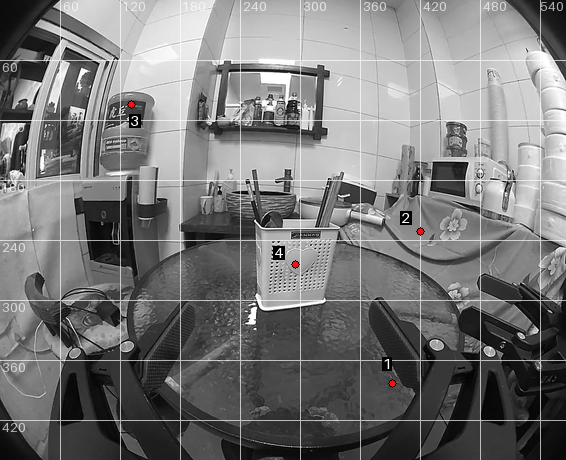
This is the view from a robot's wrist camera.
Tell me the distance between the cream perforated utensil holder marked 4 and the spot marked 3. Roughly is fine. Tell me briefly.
Straight line: 1003 millimeters.
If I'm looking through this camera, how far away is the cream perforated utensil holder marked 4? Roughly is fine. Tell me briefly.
Close to 369 millimeters.
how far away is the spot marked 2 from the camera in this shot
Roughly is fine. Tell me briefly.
941 millimeters from the camera.
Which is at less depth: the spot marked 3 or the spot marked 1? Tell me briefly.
The spot marked 1 is closest.
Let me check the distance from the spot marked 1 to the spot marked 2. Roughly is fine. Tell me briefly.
It comes to 939 millimeters.
